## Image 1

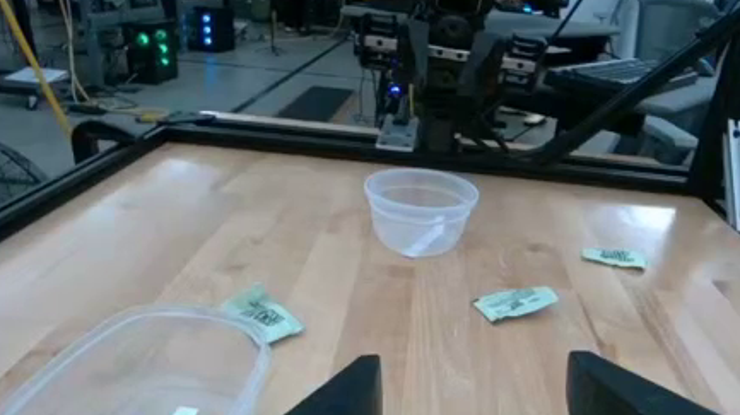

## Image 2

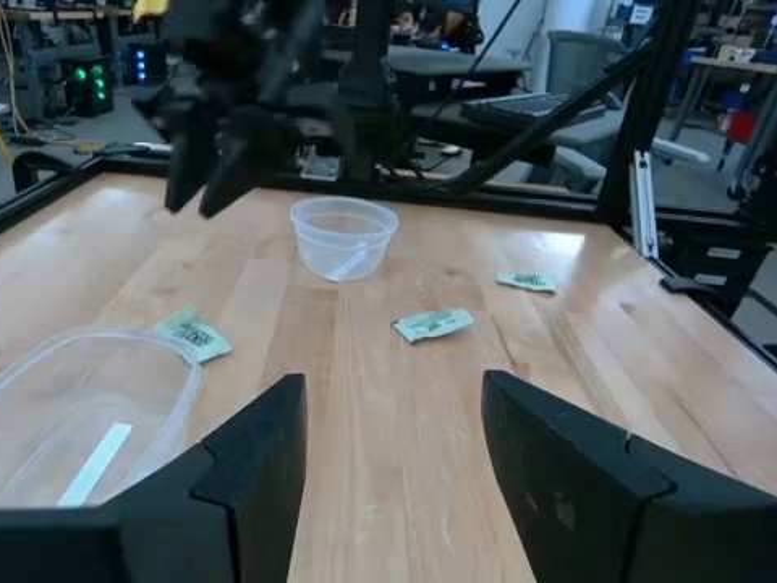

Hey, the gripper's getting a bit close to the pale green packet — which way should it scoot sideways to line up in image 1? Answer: Left
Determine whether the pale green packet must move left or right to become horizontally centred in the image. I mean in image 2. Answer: Right
